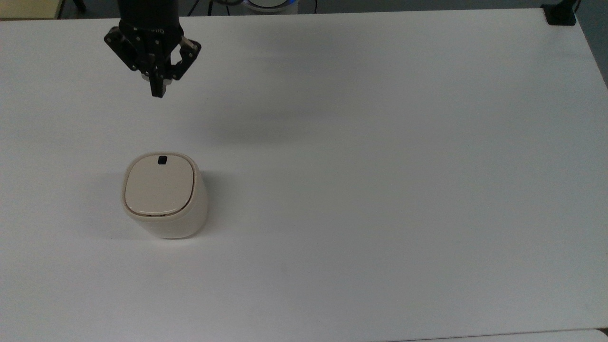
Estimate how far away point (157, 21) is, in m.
0.525
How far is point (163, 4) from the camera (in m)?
0.515
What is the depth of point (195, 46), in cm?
58.3
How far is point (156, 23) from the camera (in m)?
0.527
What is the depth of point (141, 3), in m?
0.503
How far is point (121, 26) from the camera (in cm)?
55.8
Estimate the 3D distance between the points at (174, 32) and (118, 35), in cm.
8.3
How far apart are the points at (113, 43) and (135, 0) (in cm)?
10.2
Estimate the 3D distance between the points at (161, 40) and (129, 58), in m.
0.066
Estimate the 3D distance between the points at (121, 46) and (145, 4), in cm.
10.5
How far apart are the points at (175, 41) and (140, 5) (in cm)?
7.0
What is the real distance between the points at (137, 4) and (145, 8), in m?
0.009
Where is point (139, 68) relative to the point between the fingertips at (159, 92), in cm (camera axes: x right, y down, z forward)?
-1.6, -2.7, -3.8
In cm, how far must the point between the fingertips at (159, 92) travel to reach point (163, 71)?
5.3
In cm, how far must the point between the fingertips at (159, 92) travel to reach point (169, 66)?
5.5
